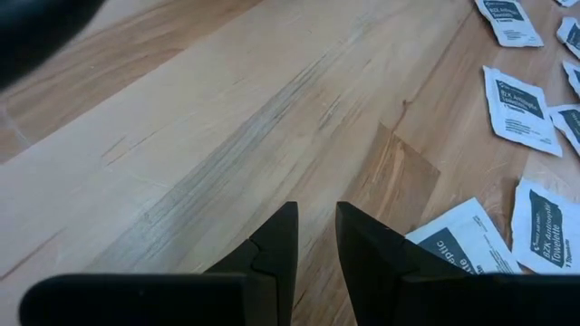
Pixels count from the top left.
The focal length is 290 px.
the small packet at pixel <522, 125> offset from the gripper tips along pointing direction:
84 mm.
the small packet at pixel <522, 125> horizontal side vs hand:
Right.
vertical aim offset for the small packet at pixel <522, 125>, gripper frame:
Up by 17 mm.
